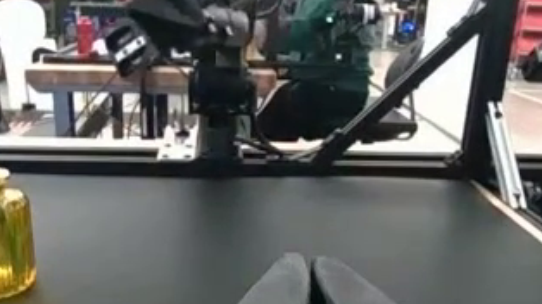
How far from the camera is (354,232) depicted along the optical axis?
1.985ft

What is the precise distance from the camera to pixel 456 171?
802 mm

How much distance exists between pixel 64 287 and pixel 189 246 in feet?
0.427

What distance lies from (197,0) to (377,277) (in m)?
0.319

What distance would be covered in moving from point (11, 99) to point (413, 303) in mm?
4668

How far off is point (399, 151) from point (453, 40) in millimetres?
185

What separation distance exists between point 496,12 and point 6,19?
4.344 m

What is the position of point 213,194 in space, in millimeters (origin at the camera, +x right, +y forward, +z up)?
(-73, 700, -54)

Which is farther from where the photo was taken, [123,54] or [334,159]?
[334,159]

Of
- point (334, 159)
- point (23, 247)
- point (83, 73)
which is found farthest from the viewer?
point (83, 73)

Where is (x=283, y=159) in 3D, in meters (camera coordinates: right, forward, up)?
(0.018, 0.786, -0.012)

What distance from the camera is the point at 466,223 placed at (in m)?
0.641

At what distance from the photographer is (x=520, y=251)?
575mm

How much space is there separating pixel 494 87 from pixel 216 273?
48.4cm

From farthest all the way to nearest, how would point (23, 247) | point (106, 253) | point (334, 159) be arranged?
point (334, 159)
point (106, 253)
point (23, 247)

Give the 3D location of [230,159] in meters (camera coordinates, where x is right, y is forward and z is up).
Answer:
(-0.056, 0.766, -0.012)

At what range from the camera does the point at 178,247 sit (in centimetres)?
54.9

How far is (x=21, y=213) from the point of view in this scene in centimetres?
44.6

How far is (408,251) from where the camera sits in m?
0.564

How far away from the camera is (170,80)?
168.5cm

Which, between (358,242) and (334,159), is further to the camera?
(334,159)

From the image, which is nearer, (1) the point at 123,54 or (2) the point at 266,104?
(1) the point at 123,54

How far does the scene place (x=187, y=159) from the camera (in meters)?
0.765
